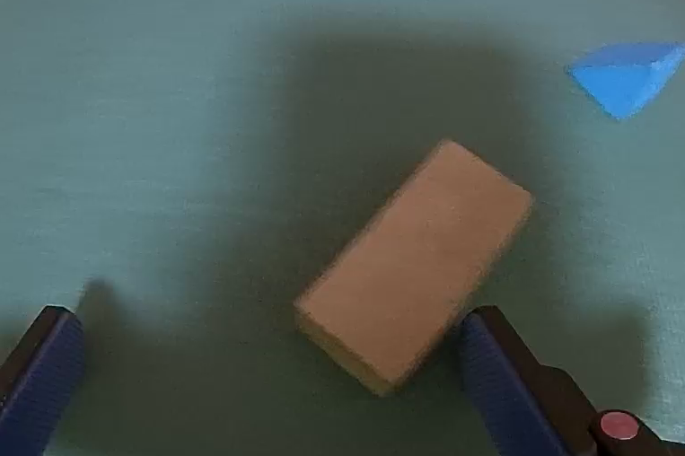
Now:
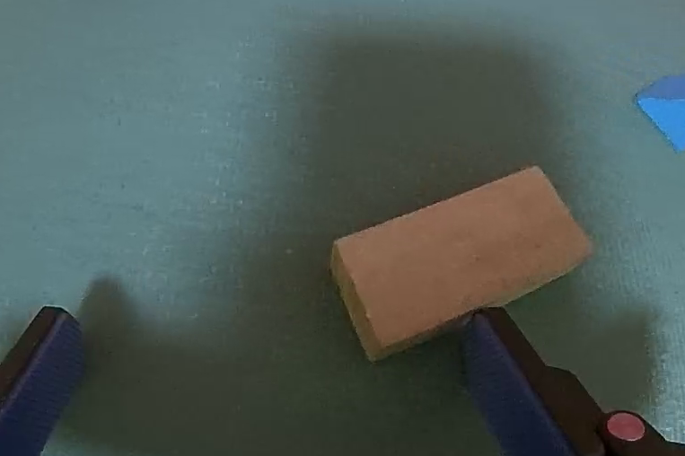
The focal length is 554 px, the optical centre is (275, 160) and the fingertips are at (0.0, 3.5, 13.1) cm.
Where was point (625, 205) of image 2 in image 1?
[558, 177]
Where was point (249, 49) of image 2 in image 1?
[208, 50]
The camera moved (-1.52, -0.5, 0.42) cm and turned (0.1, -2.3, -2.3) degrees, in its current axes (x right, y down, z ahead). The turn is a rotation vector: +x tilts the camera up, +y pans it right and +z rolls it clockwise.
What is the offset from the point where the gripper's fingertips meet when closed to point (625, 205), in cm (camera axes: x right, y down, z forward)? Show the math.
Match in image 1: (558, 177)
Lens distortion: too large to triangulate
Depth ≈ 14.0 cm
Right of the camera ≈ 10.3 cm
Down from the camera ≈ 1.3 cm
Offset = (right, down, depth) - fingertips = (10.3, 1.3, 14.0) - (0.0, 3.5, 13.1) = (10.3, -2.2, 0.9) cm
Between the fingers? no
